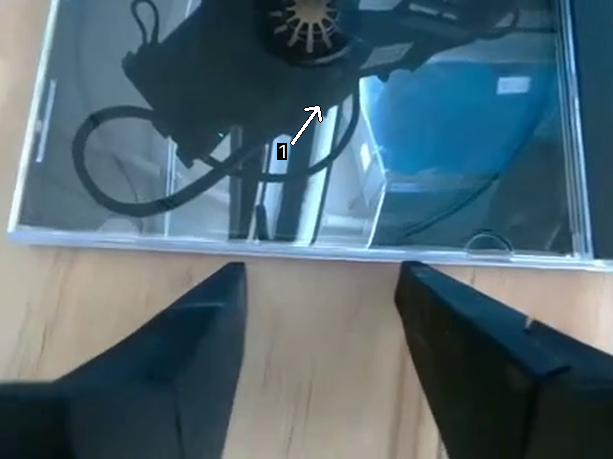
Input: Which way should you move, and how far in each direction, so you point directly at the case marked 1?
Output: The end effector points straight at the case marked 1 after shifting 0.3 centimeters left and 3.6 centimeters up.
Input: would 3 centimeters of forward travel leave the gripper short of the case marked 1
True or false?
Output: false
